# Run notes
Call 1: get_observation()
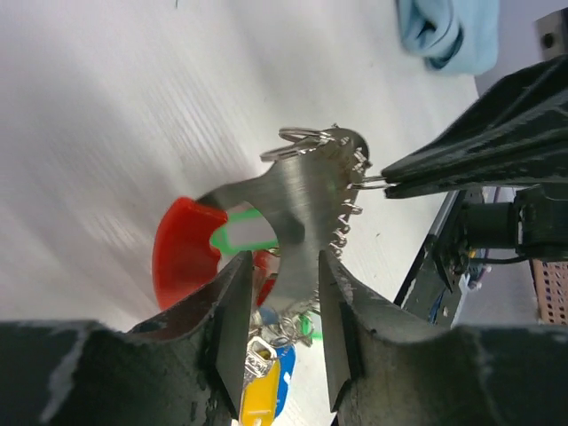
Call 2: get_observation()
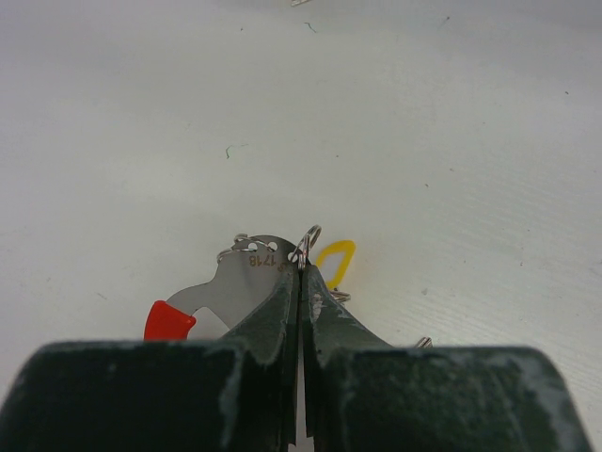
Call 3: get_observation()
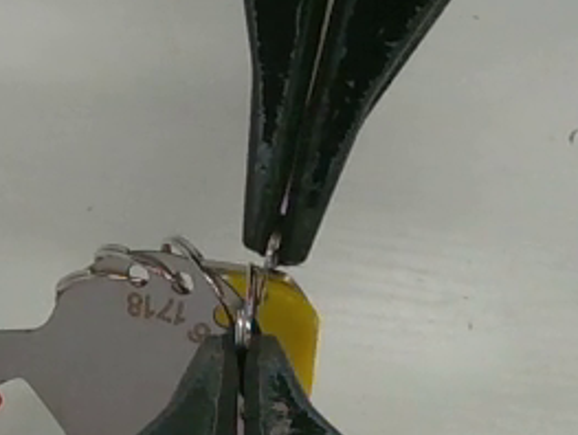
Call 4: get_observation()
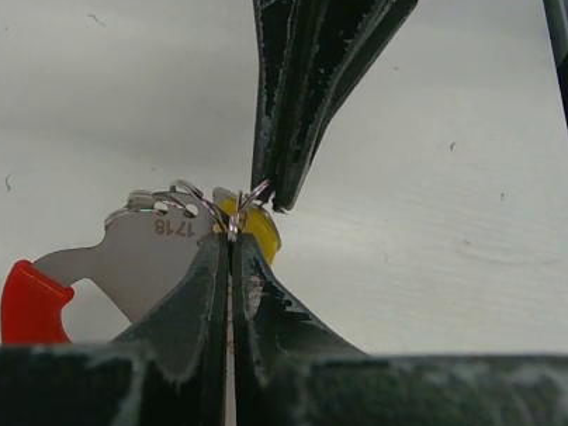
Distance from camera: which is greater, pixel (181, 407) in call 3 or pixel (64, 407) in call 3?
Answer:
Pixel (64, 407) in call 3 sits farther back.
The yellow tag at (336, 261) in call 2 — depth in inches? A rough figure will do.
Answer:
Roughly 9 inches from the viewpoint.
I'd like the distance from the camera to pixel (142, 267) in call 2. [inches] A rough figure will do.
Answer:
That's 9 inches.
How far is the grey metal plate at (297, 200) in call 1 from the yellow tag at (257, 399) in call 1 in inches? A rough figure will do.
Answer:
Straight line: 6 inches.
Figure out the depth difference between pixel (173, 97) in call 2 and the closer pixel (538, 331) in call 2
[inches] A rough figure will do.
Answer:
I'd say 4 inches.
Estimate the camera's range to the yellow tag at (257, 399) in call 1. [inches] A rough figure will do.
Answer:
The camera is 8 inches from the yellow tag at (257, 399) in call 1.
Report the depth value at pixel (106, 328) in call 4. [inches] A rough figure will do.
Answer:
Its depth is about 10 inches.
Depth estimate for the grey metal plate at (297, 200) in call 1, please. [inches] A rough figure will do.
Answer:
Roughly 5 inches.
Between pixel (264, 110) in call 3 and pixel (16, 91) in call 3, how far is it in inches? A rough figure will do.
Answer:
8 inches or so.
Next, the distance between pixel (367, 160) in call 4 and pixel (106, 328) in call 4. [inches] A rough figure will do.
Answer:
Around 6 inches.
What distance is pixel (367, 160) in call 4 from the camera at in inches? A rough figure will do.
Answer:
Depth: 12 inches.
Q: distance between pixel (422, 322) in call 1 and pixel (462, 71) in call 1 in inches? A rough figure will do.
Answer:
I get 20 inches.
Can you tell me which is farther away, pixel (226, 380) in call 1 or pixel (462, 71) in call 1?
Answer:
Pixel (462, 71) in call 1 is more distant.
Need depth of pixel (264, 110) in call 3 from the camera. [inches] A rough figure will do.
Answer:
It's roughly 5 inches from the lens.
